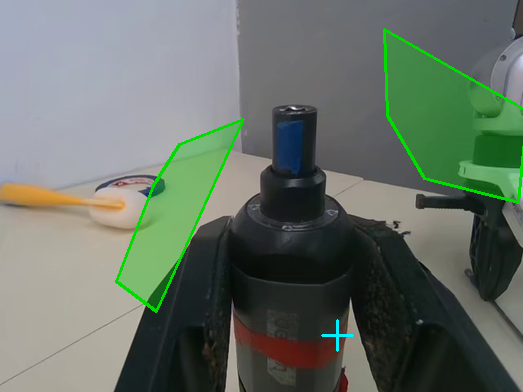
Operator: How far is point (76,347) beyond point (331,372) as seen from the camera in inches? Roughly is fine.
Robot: Close to 6 in.
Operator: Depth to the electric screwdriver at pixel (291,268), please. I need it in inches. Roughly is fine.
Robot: About 3 in.
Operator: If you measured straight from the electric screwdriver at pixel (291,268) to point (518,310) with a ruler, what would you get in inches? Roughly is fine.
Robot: The distance is about 11 in.
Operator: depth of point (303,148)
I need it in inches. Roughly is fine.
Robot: That's 3 in.
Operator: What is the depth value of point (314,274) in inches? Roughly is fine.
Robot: It's about 3 in away.
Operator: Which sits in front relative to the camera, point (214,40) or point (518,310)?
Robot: Point (518,310) is closer.
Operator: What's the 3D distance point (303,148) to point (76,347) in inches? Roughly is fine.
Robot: ~10 in
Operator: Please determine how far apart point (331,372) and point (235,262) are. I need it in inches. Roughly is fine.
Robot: Looks like 2 in.
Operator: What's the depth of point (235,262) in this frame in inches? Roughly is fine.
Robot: The camera is 3 in from point (235,262).
